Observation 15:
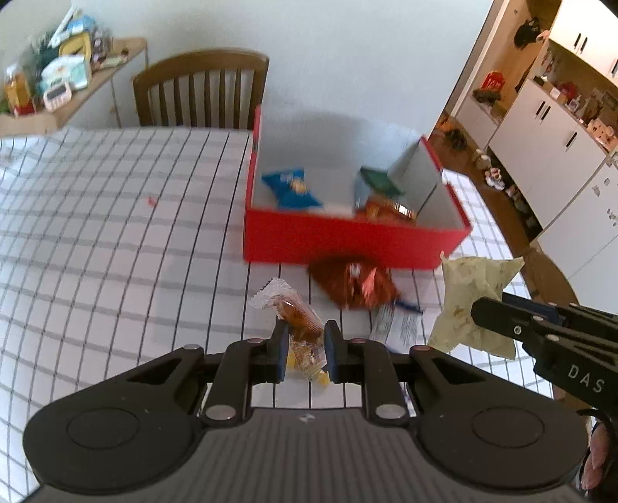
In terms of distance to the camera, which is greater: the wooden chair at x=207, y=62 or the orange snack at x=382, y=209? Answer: The wooden chair
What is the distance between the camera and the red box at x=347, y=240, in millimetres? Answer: About 326 millimetres
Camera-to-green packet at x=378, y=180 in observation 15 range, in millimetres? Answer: About 475 millimetres
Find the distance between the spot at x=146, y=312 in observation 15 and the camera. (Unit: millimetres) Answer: About 302 millimetres
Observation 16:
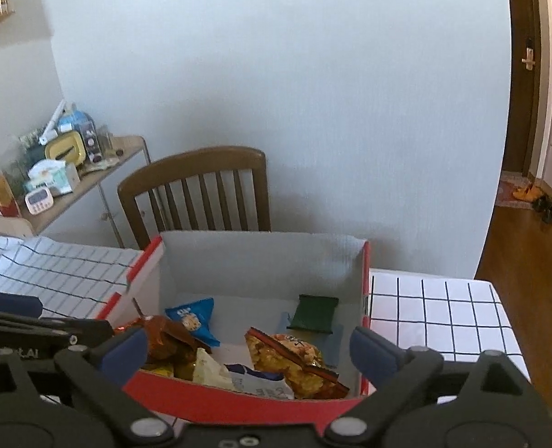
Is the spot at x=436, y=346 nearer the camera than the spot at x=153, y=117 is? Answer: Yes
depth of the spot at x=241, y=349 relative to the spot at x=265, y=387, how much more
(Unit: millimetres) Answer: About 124 millimetres
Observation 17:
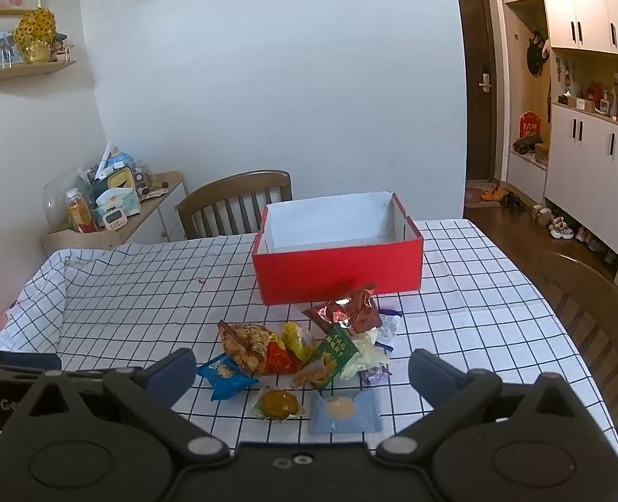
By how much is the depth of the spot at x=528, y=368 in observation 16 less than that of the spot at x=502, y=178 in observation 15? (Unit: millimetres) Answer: 1002 millimetres
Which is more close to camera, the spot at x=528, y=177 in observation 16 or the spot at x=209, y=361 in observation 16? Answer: The spot at x=209, y=361 in observation 16
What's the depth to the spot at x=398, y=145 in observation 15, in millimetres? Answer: About 461 millimetres
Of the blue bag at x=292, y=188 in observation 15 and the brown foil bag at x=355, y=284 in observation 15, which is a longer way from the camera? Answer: The blue bag
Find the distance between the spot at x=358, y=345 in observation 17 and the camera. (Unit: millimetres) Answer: About 413 millimetres
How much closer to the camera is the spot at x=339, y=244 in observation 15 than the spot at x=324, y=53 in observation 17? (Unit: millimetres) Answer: 828 millimetres
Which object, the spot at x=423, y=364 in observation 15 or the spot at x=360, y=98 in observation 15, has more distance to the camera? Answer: The spot at x=360, y=98 in observation 15
